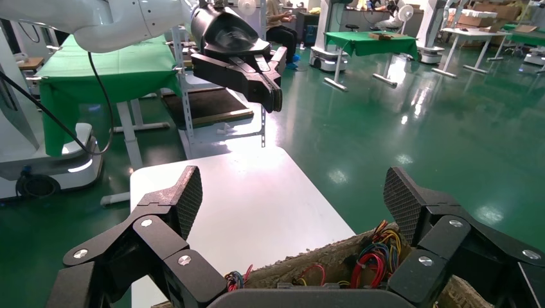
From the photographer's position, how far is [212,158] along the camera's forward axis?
1053mm

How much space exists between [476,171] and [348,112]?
48.60 inches

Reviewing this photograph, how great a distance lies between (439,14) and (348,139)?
3551mm

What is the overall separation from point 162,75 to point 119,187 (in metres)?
0.991

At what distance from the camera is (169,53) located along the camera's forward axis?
156.3cm

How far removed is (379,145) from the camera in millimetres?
2356

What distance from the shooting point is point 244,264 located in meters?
0.672

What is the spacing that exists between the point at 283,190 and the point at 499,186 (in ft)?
6.254

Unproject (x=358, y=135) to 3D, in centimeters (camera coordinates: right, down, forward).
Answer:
(75.0, -19.0, 248.6)

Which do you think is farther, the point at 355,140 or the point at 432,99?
the point at 432,99

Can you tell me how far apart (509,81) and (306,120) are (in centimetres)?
330.0

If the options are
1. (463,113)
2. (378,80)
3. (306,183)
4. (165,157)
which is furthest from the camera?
(378,80)

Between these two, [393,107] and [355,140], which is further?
[393,107]

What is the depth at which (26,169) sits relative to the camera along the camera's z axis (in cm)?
166.3

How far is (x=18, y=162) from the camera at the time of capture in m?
1.624

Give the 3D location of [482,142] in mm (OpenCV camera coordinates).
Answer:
(1864, -129, 2481)

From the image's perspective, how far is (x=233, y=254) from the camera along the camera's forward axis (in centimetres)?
69.8

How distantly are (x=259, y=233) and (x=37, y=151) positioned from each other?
5.478 ft

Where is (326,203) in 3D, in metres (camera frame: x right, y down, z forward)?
(0.162, 0.142, 0.866)

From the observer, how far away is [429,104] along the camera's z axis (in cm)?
314.9

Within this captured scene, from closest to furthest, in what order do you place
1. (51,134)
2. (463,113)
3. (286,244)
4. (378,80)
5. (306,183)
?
(286,244) < (306,183) < (51,134) < (463,113) < (378,80)

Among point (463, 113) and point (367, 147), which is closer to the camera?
point (367, 147)

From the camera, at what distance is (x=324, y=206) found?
850 millimetres
